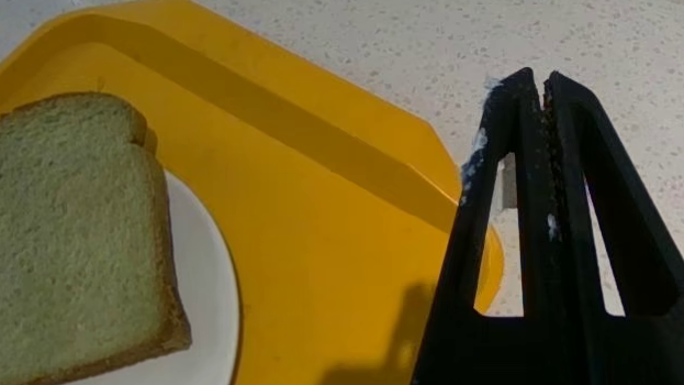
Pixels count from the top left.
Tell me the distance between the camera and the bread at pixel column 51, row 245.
14.3 inches
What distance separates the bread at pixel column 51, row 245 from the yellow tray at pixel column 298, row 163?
4.8 inches
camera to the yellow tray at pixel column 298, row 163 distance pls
15.3 inches
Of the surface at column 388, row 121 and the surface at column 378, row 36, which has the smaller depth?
The surface at column 388, row 121
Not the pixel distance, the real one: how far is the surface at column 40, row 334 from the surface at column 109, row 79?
6.0 inches
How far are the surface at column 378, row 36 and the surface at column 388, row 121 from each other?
3.2 inches
